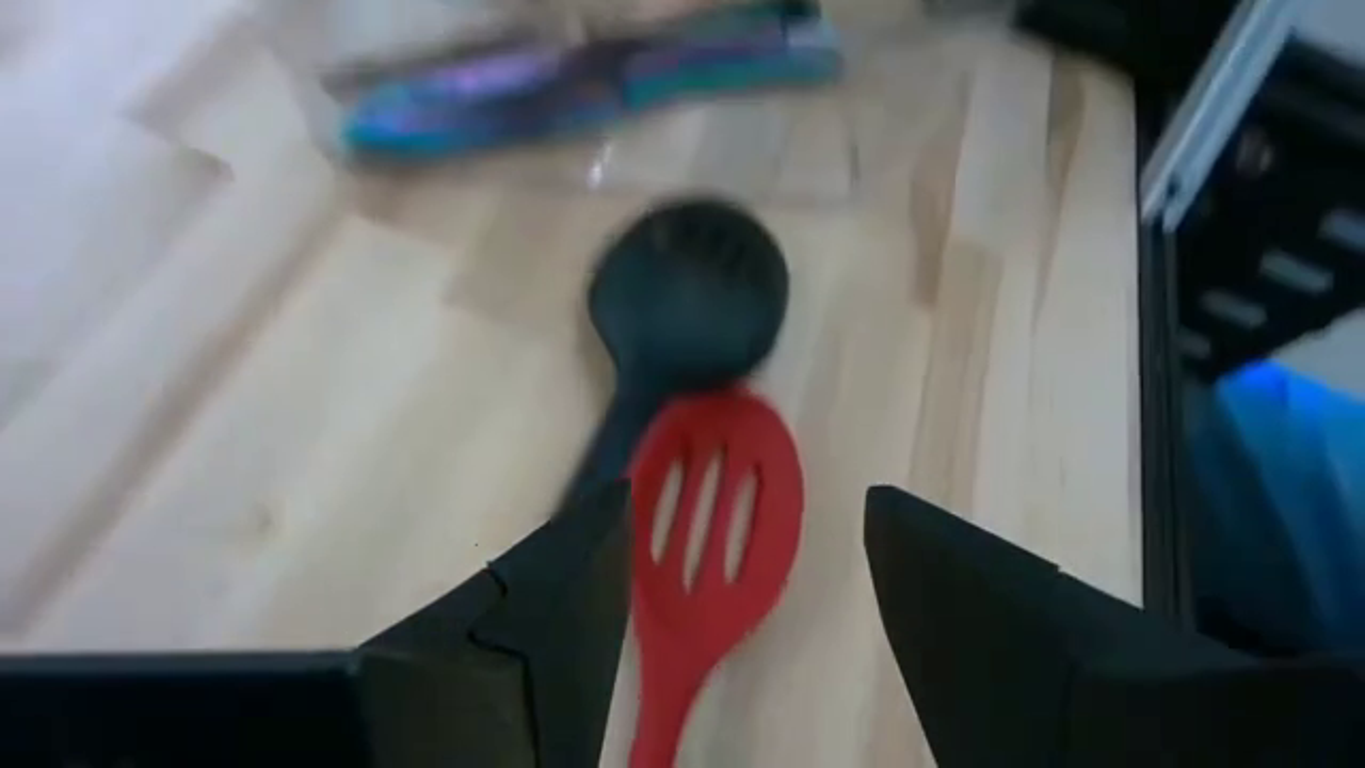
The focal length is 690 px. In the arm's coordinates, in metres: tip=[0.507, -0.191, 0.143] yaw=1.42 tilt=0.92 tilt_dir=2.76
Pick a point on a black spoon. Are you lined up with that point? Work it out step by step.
Black spoon: pixel (683, 289)
Where the gripper would land if lowered straight down: (603, 652)
Offset right in the image ≈ 0.014 m
Offset up in the image ≈ 0.119 m
Image right, in the arm's axes = (cos(yaw), sin(yaw)) = (cos(1.42), sin(1.42)) = (0.150, 0.989)
Image up, in the arm's axes = (-sin(yaw), cos(yaw)) = (-0.989, 0.150)
Move = offset right × image right + offset up × image up = 0.014 × (0.150, 0.989) + 0.119 × (-0.989, 0.150) = (-0.116, 0.032) m
New position = tip + move = (0.507, -0.191) + (-0.116, 0.032) = (0.391, -0.159) m
Length of the move = √((-0.116)² + 0.032²) = 0.120 m
Lined up (within 0.02 m)? 0.120 ≥ 0.02, so no
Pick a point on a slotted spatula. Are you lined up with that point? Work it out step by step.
Slotted spatula: pixel (704, 523)
Where the gripper would land if lowered straight down: (603, 652)
Offset right in the image ≈ 0.028 m
Offset up in the image ≈ 0.039 m
Image right, in the arm's axes = (cos(yaw), sin(yaw)) = (cos(1.42), sin(1.42)) = (0.150, 0.989)
Image up, in the arm's axes = (-sin(yaw), cos(yaw)) = (-0.989, 0.150)
Move = offset right × image right + offset up × image up = 0.028 × (0.150, 0.989) + 0.039 × (-0.989, 0.150) = (-0.034, 0.034) m
New position = tip + move = (0.507, -0.191) + (-0.034, 0.034) = (0.473, -0.157) m
Length of the move = √((-0.034)² + 0.034²) = 0.048 m
Lined up (within 0.02 m)? 0.048 ≥ 0.02, so no
